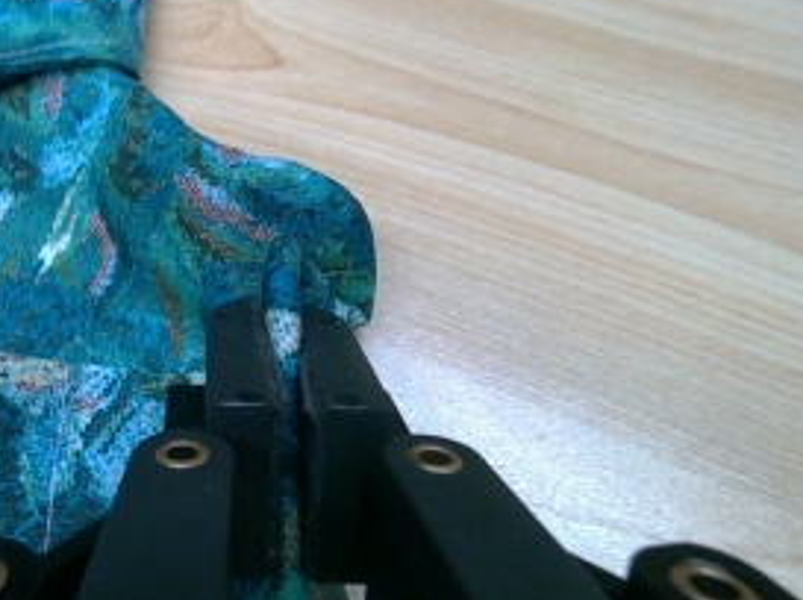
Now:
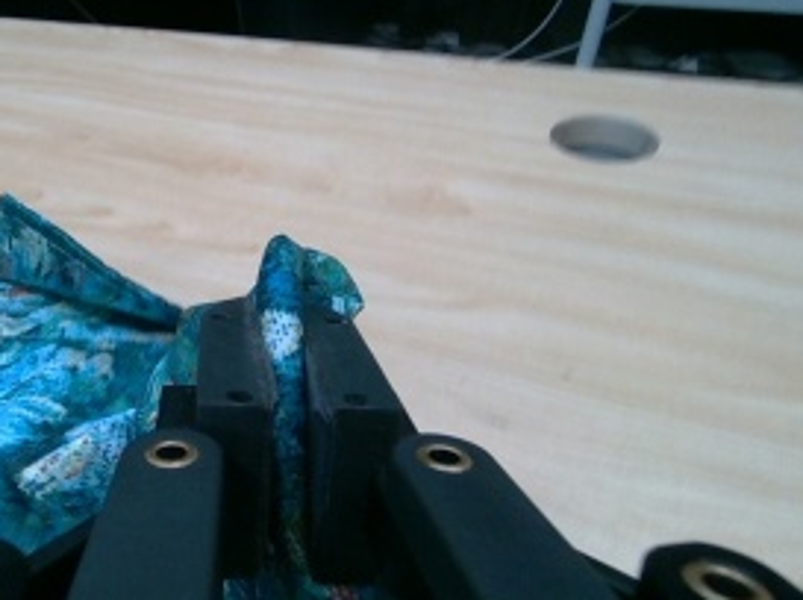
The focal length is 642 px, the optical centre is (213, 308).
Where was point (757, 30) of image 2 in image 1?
out of view
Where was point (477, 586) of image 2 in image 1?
on the gripper
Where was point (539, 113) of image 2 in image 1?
out of view
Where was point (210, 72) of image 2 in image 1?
out of view
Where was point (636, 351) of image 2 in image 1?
[520, 432]
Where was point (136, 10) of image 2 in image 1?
out of view
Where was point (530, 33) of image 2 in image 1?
out of view
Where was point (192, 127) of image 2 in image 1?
out of view
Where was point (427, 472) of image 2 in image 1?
on the gripper
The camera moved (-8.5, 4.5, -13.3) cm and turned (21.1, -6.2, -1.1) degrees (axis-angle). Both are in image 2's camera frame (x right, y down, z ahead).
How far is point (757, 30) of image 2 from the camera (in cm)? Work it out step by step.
Same point in image 1: out of view, so can't triangulate
Depth by eye ≈ 160.4 cm
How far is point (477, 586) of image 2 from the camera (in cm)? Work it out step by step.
Same point in image 1: it moves with the camera, so can't triangulate
Depth by eye ≈ 5.1 cm
